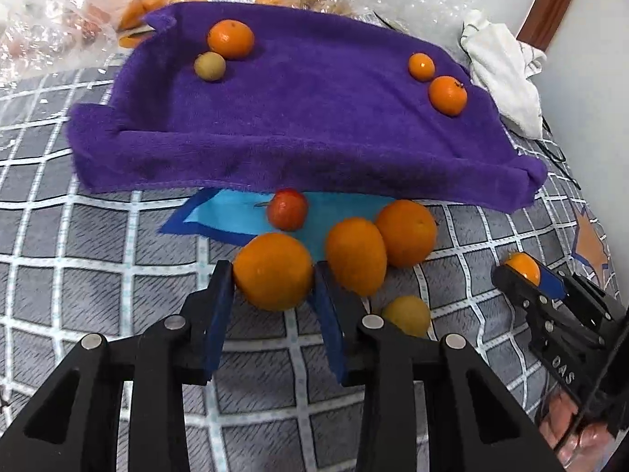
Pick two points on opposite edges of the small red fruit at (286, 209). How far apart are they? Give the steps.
Physical size ≈ 2.1 cm
Edges: (269, 202), (306, 217)
Size in pixels = √((306 - 269)² + (217 - 202)²) = 40 px
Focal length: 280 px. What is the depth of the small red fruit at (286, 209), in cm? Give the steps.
Depth = focal length × physical size / size in pixels = 280 × 2.1 / 40 = 14.7 cm
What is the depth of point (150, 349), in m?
0.06
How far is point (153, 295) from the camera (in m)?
0.13
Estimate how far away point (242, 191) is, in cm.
16.4
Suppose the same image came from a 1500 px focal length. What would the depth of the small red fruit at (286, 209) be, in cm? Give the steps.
Depth = focal length × physical size / size in pixels = 1500 × 2.1 / 40 = 78.8 cm
